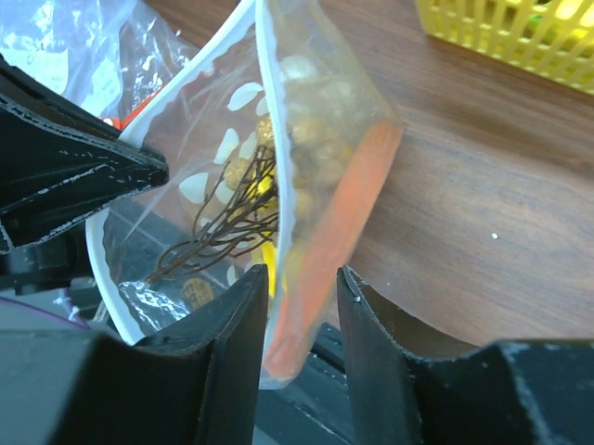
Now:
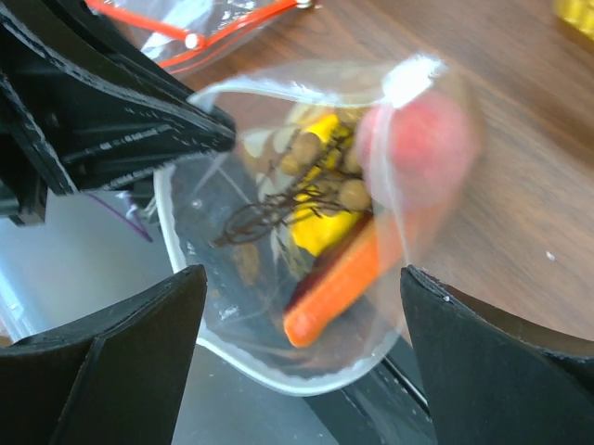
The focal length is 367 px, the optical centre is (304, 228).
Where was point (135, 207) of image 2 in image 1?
[76, 309]
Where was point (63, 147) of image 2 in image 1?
out of view
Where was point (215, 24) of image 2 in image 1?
[127, 108]
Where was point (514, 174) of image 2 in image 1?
[438, 172]
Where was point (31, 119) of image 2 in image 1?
out of view
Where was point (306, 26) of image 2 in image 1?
hidden
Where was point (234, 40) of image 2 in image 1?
hidden
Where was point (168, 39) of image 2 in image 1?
hidden
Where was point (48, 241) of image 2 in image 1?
out of view
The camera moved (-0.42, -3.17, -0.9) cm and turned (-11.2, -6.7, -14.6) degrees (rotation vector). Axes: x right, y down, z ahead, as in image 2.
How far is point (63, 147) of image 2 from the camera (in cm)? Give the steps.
Match in image 1: out of view, so can't triangulate
Estimated depth ~ 15.1 cm
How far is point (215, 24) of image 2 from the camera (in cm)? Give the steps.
Match in image 1: (127, 108)
Lens distortion: small
Corrected for the turn = (127, 108) rotated by (11.2, 6.7, 14.6) degrees = (209, -9)
Disparity in y = -9 - 24 = -33 px
Pixels from centre = -9 - 228 = -237 px
Depth = (focal length * move down - pixels from centre * move ahead) / disparity = (367 * (-3.17) - (-237) * (-0.9)) / (-33) = (-1163.39 - 213.3) / (-33) = -1376.69 / (-33) = 41.7 cm
